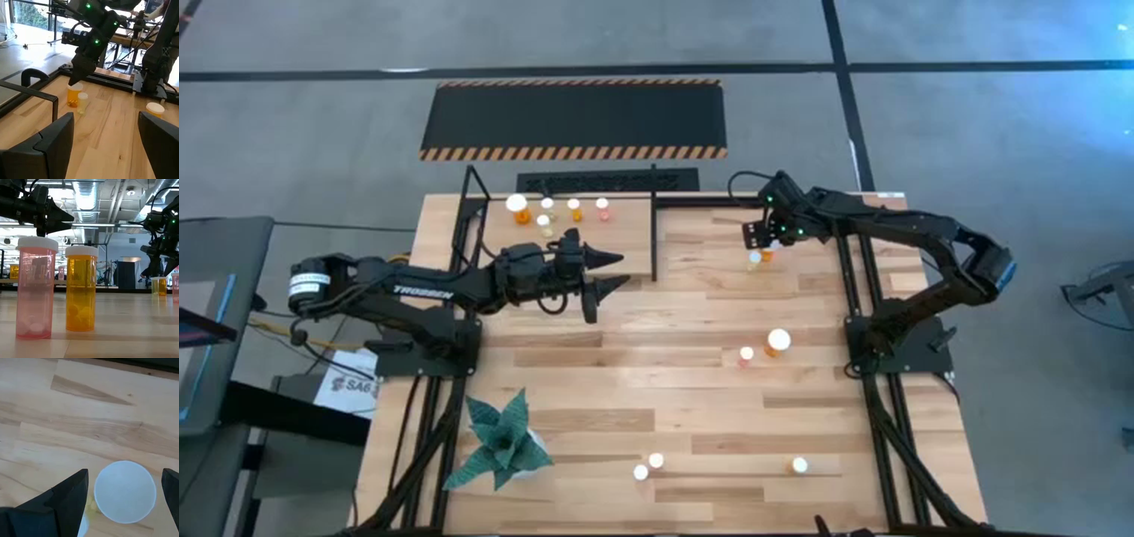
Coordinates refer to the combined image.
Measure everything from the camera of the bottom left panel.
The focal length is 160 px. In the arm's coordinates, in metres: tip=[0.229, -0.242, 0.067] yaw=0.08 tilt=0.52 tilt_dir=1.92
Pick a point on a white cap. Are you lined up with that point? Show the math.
White cap: pixel (125, 492)
Where the gripper would land: (127, 475)
Gap right in the image ≈ -0.001 m
Gap up in the image ≈ -0.012 m
Image right, in the arm's axes = (cos(yaw), sin(yaw)) = (cos(0.08), sin(0.08)) = (0.997, 0.080)
Image up, in the arm's axes = (-sin(yaw), cos(yaw)) = (-0.080, 0.997)
Move = gap right * image right + gap up * image up = -0.001 * (0.997, 0.080) + (-0.012) * (-0.080, 0.997) = (0.000, -0.012) m
Target = tip + move = (0.229, -0.242) + (0.000, -0.012) = (0.229, -0.254) m
Distance to move = sqrt(0.000^2 + (-0.012)^2) = 0.012 m
Lined up (within 0.02 m)? 0.012 < 0.02, so yes
